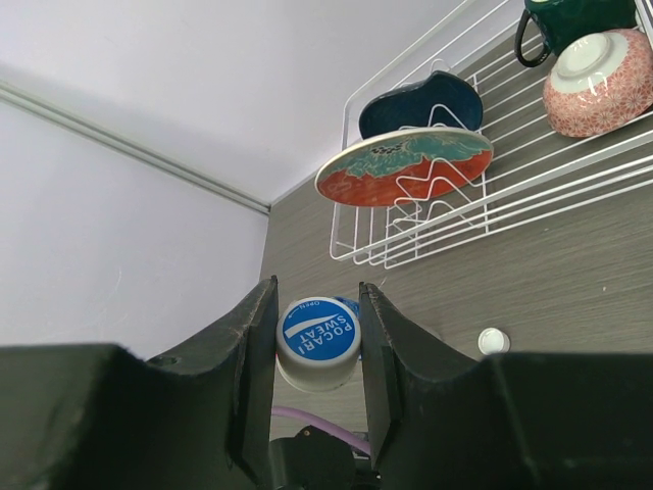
Q1. The spot at pixel (563, 330) further away than the spot at pixel (101, 270)? (yes/no)
A1. No.

Q2. camera to the spot at pixel (337, 67) distance pls
Tell me briefly.
A2. Somewhere near 70.7 cm.

Q3. Looking at this photo, what's the depth of the spot at pixel (536, 214)? Tell me briefly.
A3. I'd say 45.9 cm.

Q4. So which is further, the spot at pixel (419, 332) or the spot at pixel (364, 343)? Tell me briefly.
A4. The more distant is the spot at pixel (364, 343).

Q5. Please report the distance between the lens and the spot at pixel (615, 326). Tell me briefly.
A5. Depth: 36.1 cm.

Q6. What's the length of the vector from the spot at pixel (364, 343) to the spot at pixel (563, 330)? Tell me briefly.
A6. Straight line: 34.7 cm.

Q7. What's the distance between the spot at pixel (536, 214) and the spot at pixel (615, 326)? Tell me briefly.
A7. Estimated: 14.8 cm.

